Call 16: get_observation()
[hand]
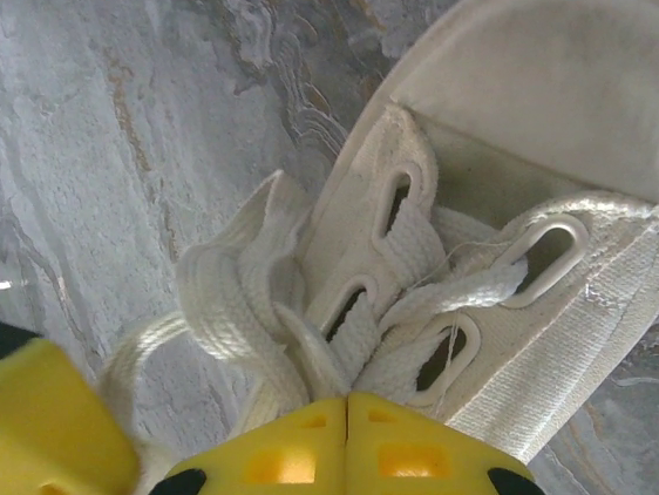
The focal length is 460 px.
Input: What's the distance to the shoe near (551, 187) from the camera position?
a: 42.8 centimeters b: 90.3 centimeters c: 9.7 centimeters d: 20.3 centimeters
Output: c: 9.7 centimeters
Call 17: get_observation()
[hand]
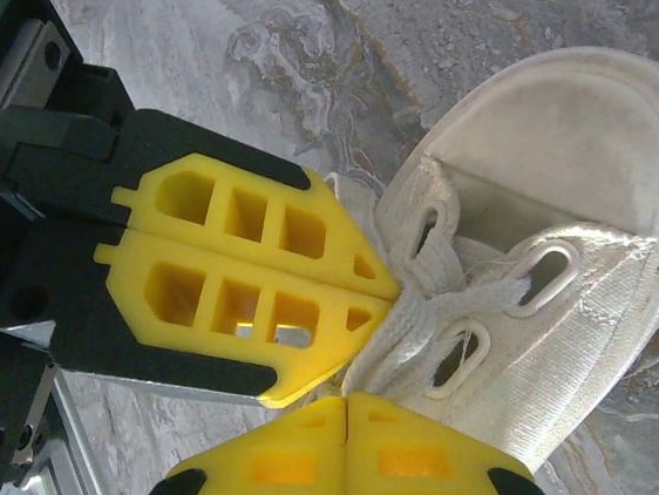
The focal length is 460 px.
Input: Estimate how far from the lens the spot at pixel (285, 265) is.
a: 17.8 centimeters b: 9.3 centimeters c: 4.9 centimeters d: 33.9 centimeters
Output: b: 9.3 centimeters
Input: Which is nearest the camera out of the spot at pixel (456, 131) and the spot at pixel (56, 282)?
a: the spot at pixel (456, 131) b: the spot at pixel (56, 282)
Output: b: the spot at pixel (56, 282)
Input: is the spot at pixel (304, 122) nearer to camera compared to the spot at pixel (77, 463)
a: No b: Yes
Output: b: Yes
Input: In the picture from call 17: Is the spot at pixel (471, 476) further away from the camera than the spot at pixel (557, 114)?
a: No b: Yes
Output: a: No
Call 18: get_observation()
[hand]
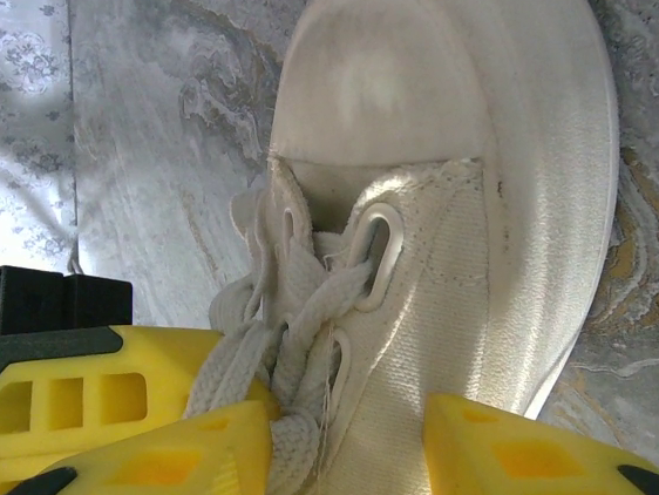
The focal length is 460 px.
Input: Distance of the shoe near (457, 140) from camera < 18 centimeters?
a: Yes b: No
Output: a: Yes
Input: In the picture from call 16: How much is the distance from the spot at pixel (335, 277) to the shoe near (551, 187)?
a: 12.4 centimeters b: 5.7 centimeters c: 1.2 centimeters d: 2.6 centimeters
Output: b: 5.7 centimeters
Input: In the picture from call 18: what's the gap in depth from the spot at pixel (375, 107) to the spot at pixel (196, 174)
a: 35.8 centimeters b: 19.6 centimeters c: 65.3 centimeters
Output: b: 19.6 centimeters
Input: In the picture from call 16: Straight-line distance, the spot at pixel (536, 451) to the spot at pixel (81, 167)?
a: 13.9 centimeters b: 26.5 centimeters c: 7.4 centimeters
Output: b: 26.5 centimeters
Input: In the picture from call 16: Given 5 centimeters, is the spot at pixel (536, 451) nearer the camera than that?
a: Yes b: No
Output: b: No
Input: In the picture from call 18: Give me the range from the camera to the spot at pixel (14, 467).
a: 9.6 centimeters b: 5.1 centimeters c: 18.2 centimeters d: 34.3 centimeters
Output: a: 9.6 centimeters
